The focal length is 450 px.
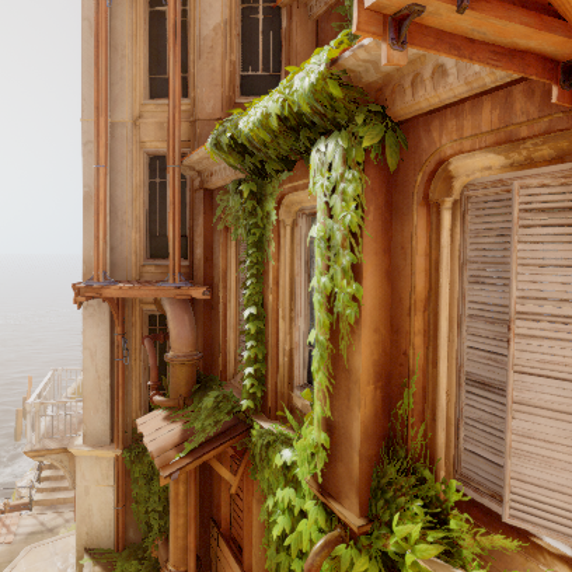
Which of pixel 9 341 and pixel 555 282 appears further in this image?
pixel 9 341

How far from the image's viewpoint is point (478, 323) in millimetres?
4016

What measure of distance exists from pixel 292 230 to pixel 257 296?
3.87ft

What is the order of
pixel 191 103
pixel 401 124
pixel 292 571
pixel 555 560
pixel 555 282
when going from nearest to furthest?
pixel 555 282
pixel 555 560
pixel 401 124
pixel 292 571
pixel 191 103

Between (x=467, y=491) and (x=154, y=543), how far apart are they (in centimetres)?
843

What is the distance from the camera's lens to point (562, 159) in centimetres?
322

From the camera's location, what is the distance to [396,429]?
455 centimetres

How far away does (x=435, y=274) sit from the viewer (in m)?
4.19

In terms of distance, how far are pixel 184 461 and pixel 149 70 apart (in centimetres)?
890

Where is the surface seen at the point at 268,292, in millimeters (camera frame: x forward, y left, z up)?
(6979, 291, -81)

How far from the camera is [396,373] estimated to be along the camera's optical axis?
14.8ft

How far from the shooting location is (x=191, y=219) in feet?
34.3

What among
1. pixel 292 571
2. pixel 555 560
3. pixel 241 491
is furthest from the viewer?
pixel 241 491

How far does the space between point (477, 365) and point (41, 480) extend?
60.3ft

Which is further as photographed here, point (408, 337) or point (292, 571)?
point (292, 571)

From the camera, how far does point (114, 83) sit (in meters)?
10.1

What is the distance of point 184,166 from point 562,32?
7564mm

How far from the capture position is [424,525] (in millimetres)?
4079

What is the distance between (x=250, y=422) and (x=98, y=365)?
202 inches

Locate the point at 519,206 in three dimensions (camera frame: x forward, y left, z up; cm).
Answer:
(339, -171, 59)

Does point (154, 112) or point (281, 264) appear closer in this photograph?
point (281, 264)

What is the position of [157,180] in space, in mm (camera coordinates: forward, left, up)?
(10700, 3159, 2609)

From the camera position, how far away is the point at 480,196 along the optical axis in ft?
13.0
